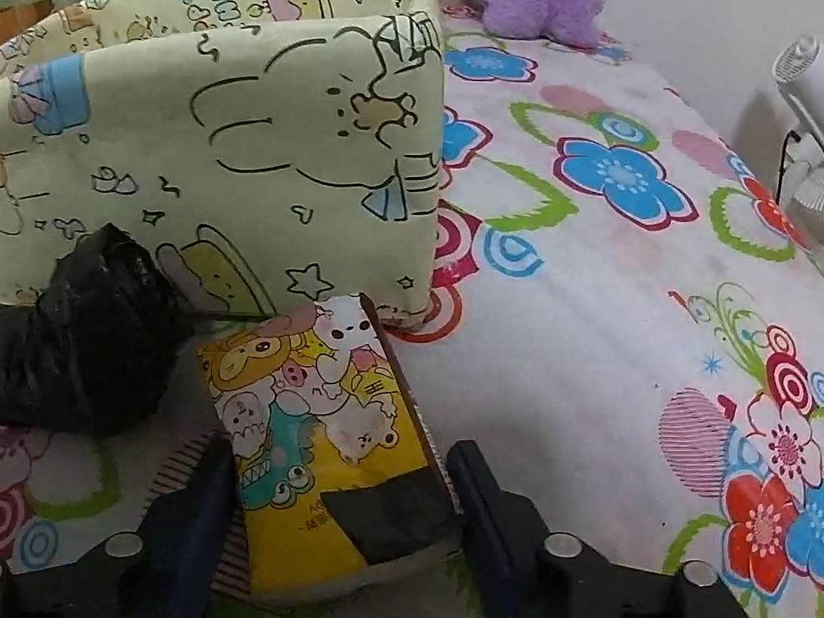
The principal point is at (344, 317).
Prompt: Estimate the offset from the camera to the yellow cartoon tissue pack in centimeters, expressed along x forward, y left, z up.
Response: (10.5, 0.2, -2.7)

